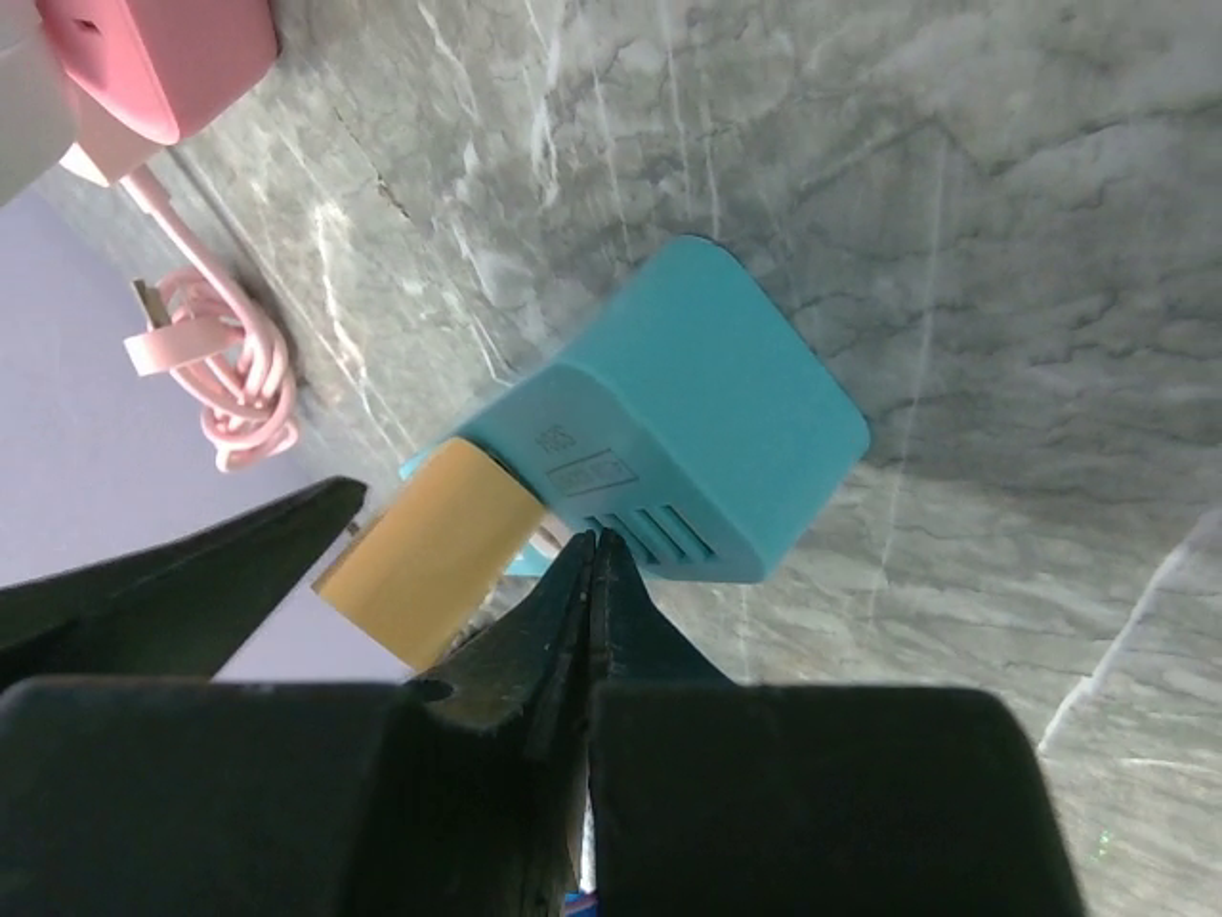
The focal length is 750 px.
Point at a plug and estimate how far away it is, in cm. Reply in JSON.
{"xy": [430, 545], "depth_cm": 14.8}
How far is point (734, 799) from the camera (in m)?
0.031
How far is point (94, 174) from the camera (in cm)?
23.5
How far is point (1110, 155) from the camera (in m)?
0.072
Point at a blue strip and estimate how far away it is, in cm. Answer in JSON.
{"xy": [669, 451], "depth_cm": 10.7}
